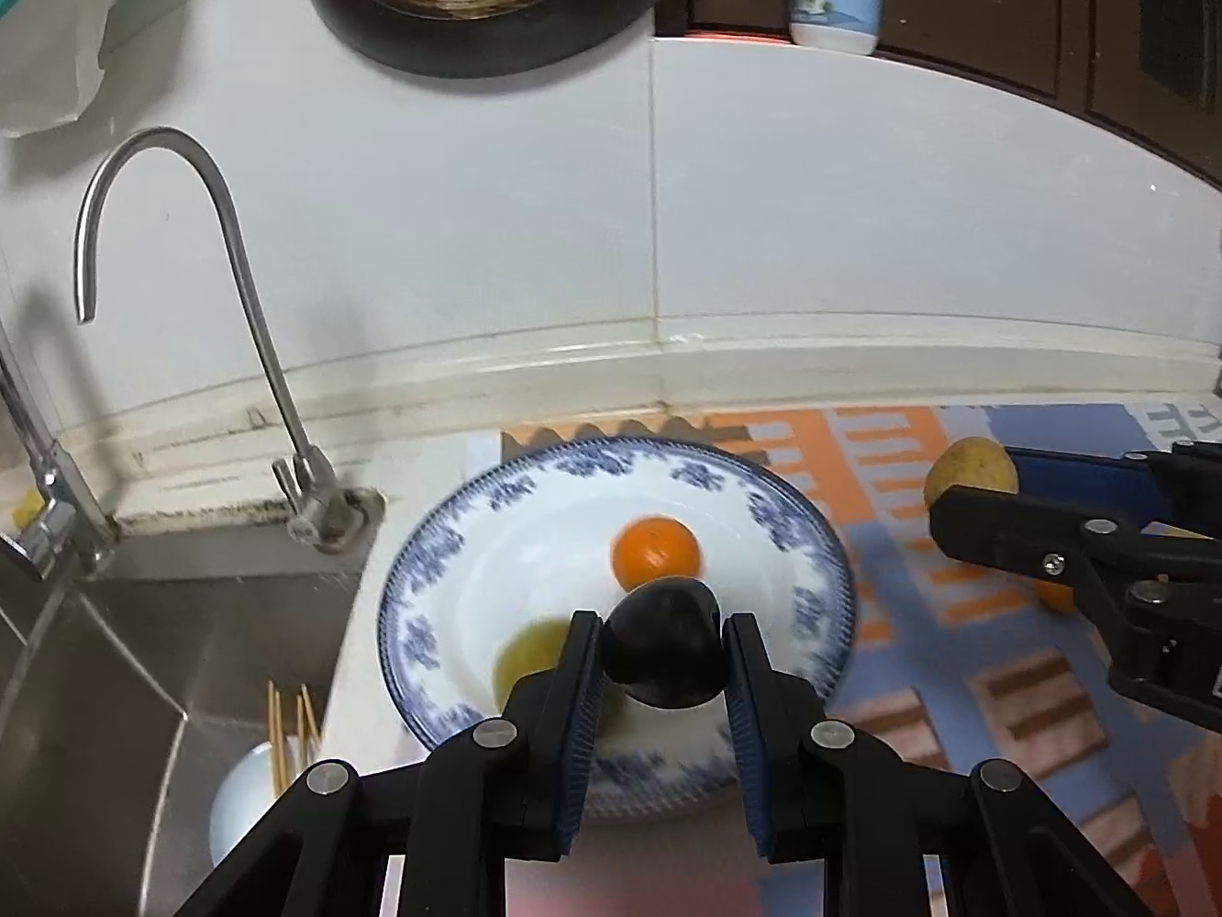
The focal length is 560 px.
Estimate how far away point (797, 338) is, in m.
0.380
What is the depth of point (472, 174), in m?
0.283
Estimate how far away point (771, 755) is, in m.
0.079
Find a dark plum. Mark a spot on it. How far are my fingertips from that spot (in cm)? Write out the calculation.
Where the fingertips would meet: pixel (661, 632), depth ≈ 13.1 cm
Dark plum: pixel (664, 643), depth ≈ 10.7 cm
Forward = object depth − fingertip depth = 10.7 − 13.1 = -2.4 cm
Right of the fingertips ≈ 0.1 cm
Down from the fingertips ≈ -0.4 cm
Straight-line distance = √(forward² + right² + down²) = √((-2.4)² + 0.1² + (-0.4)²) = 2.4 cm
